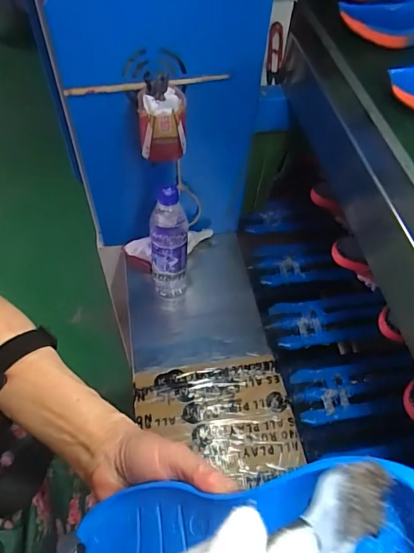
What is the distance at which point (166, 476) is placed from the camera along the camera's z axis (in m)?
0.286

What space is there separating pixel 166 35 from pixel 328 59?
10.76 inches

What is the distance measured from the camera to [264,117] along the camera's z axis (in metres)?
0.654

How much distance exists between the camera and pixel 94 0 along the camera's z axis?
697mm

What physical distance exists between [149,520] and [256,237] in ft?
2.262

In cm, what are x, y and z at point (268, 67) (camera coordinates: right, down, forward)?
(9.2, -31.2, 63.0)

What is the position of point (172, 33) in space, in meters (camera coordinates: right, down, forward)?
(-0.056, -0.394, 0.686)

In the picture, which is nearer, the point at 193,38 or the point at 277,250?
the point at 193,38

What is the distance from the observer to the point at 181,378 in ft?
2.264

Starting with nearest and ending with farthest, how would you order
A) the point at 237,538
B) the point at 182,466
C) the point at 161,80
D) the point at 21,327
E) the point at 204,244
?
the point at 237,538 < the point at 182,466 < the point at 21,327 < the point at 161,80 < the point at 204,244

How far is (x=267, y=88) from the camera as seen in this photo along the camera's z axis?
65.4 cm

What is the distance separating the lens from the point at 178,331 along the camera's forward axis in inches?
35.00

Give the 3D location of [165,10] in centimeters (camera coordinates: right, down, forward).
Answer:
(-6.4, -40.9, 65.0)

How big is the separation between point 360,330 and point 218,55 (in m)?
0.535

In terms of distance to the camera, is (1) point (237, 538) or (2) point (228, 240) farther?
(2) point (228, 240)

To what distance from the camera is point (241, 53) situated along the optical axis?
2.157 feet

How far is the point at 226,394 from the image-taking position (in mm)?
675

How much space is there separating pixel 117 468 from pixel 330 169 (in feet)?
1.918

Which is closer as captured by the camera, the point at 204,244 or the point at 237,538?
the point at 237,538

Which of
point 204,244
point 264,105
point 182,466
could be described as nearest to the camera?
point 182,466

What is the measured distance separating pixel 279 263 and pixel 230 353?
24.0 centimetres

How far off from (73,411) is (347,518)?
21.9 cm

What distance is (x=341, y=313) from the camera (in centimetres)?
81.3
